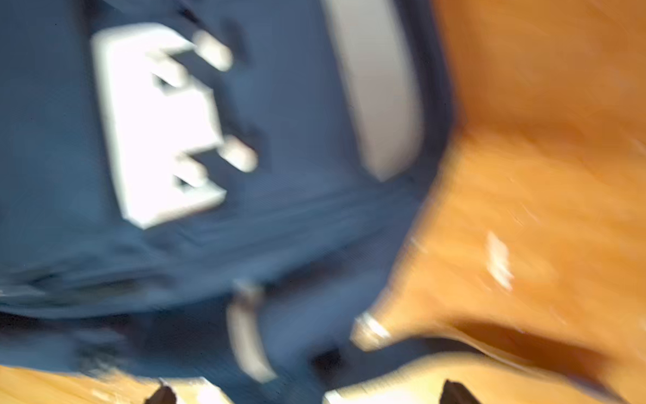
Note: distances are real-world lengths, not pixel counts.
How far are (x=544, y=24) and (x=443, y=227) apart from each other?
135 millimetres

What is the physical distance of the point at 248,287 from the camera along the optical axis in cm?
21.9

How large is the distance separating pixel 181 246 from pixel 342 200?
101mm

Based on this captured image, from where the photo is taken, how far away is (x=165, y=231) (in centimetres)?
21.9

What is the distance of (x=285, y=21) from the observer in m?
0.207

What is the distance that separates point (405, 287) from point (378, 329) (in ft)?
0.106

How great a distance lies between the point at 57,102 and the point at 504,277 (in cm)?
29.6

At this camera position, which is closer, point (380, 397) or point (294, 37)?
point (294, 37)

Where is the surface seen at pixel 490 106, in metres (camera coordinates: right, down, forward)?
(0.108, -0.058, 0.239)

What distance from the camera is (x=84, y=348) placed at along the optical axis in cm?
21.8

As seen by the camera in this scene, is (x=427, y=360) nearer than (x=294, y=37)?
No

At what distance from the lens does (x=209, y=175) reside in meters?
0.217

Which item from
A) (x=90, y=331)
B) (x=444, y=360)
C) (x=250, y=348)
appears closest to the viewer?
(x=250, y=348)

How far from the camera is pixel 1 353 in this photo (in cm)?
22.3

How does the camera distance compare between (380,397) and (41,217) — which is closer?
(41,217)

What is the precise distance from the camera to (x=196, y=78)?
0.216 m

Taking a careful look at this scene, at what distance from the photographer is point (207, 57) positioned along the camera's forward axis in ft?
0.702

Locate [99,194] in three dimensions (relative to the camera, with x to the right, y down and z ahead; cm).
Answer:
(-13.6, -0.4, 21.8)

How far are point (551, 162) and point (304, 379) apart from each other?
19.6cm

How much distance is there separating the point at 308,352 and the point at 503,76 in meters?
0.201

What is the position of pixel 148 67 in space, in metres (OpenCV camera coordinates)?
(-0.107, -0.077, 0.219)

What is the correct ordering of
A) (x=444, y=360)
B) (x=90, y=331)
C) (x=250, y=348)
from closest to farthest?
1. (x=250, y=348)
2. (x=90, y=331)
3. (x=444, y=360)

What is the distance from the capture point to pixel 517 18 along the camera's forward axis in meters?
0.236
